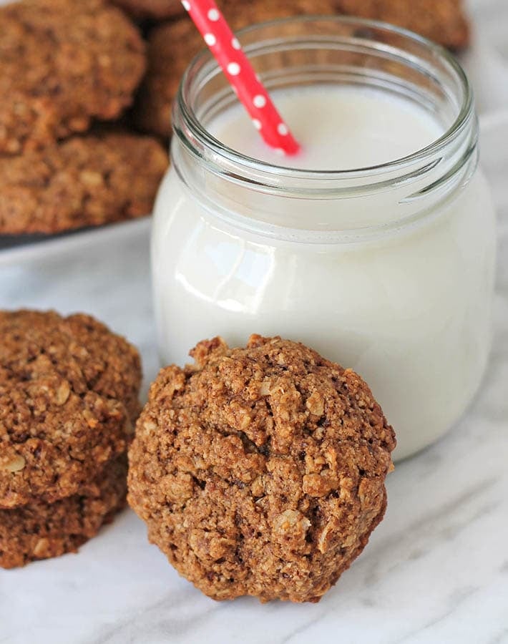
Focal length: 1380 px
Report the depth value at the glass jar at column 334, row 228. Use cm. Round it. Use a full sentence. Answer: The depth at the glass jar at column 334, row 228 is 31 centimetres.
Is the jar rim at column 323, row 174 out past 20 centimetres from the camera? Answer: Yes.
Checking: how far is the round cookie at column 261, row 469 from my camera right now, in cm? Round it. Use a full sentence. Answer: The depth at the round cookie at column 261, row 469 is 30 centimetres.
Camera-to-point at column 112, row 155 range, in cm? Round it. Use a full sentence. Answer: The point at column 112, row 155 is at a depth of 40 centimetres.
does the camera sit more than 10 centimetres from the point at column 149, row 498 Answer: Yes.
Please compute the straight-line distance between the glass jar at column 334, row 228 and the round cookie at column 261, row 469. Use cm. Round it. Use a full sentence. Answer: The straight-line distance between the glass jar at column 334, row 228 and the round cookie at column 261, row 469 is 6 centimetres.
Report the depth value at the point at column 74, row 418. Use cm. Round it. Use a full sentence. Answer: In camera coordinates, the point at column 74, row 418 has a depth of 32 centimetres.
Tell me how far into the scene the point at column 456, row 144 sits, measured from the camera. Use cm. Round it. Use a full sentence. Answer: The range from the camera to the point at column 456, row 144 is 32 centimetres.
